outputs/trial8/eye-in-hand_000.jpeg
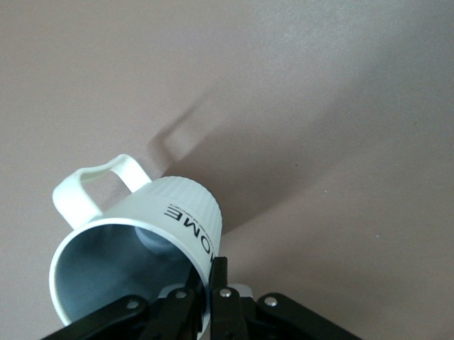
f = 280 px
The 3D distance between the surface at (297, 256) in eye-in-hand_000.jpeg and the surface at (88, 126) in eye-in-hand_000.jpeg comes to 210 mm.
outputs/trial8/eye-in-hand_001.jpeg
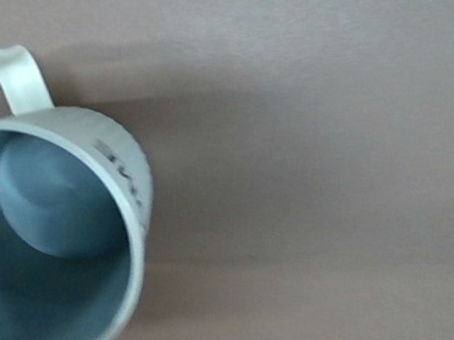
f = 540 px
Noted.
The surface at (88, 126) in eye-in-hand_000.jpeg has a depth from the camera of 230 mm.
